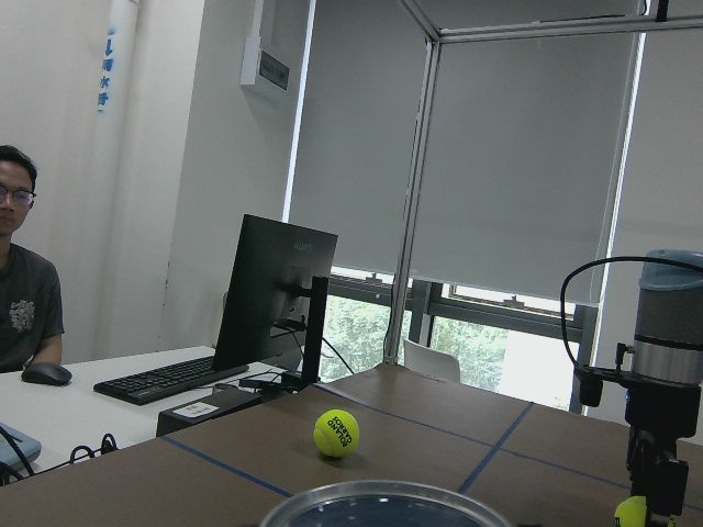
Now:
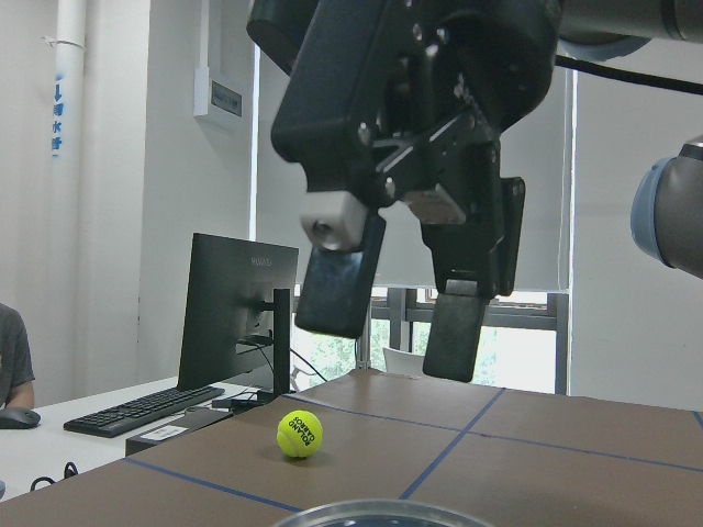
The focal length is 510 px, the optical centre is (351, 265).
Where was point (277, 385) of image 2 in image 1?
[306, 372]
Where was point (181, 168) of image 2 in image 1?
[223, 137]
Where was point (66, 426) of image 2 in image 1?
[96, 388]
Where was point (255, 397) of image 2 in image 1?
[279, 379]
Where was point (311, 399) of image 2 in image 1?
[341, 392]
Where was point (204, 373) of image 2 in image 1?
[238, 355]
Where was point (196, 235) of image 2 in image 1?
[246, 216]
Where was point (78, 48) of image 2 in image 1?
[133, 4]
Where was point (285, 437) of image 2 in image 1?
[322, 435]
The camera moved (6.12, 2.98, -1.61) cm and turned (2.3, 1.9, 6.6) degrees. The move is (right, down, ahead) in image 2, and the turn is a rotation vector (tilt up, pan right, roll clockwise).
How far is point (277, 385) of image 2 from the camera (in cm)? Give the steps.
In image 1: (306, 372)
Lens distortion: small
Without the rotation = (306, 372) rotated by (-2.3, -1.9, -6.6) degrees = (302, 399)
Disparity in x = 302 - 277 = 25 px
Pixels from centre = 302 - 351 = -49 px
Depth = (focal length * move right - pixels from centre * move ahead) / disparity = (510 * 6.12 - (-49) * (-1.61)) / 25 = (3121.2 - 78.89) / 25 = 3042.31 / 25 = 121.7 cm
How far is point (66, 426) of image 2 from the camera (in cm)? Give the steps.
In image 1: (96, 388)
Lens distortion: small
Without the rotation = (96, 388) rotated by (-2.3, -1.9, -6.6) degrees = (89, 443)
Disparity in x = 89 - 66 = 23 px
Pixels from centre = 89 - 351 = -262 px
Depth = (focal length * move right - pixels from centre * move ahead) / disparity = (510 * 6.12 - (-262) * (-1.61)) / 23 = (3121.2 - 421.82) / 23 = 2699.38 / 23 = 117.4 cm
